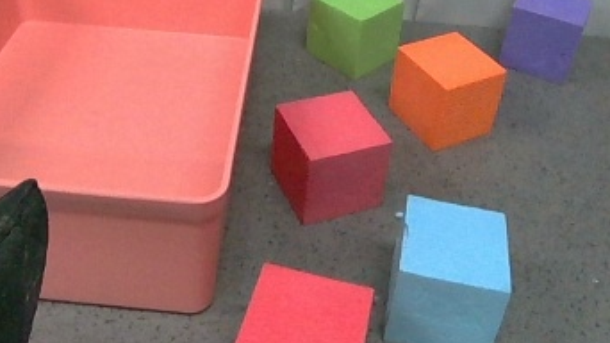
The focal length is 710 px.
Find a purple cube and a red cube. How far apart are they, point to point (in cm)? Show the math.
Purple cube: pixel (550, 18), depth ≈ 62.9 cm
Red cube: pixel (332, 147), depth ≈ 46.1 cm
Difference across the image ≈ 22.9 cm
Depth difference = 62.9 − 46.1 = 16.8 cm
Total distance = √(difference across the image² + depth difference²) = √(22.9² + 16.8²) = 28.4 cm
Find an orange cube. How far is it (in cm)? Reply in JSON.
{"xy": [446, 90], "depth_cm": 52.7}
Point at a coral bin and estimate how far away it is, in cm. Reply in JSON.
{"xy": [74, 58], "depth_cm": 63.8}
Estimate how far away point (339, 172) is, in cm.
46.6
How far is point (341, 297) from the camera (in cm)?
36.3
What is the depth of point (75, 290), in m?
0.414
